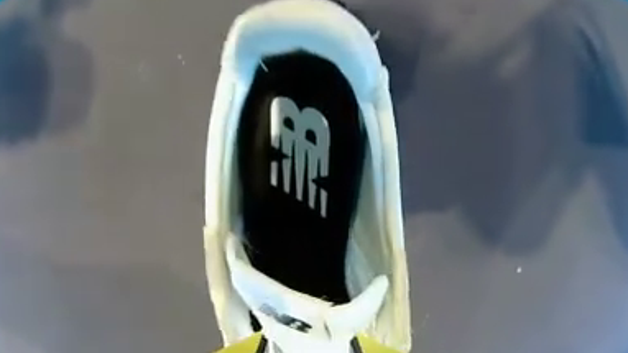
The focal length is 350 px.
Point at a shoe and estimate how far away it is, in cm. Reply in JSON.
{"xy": [304, 232], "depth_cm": 17.9}
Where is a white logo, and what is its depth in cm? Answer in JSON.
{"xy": [300, 133], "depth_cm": 16.4}
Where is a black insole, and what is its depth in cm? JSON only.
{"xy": [300, 178], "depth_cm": 17.2}
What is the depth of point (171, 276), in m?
0.232
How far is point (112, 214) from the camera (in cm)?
21.9
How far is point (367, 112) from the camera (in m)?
0.113
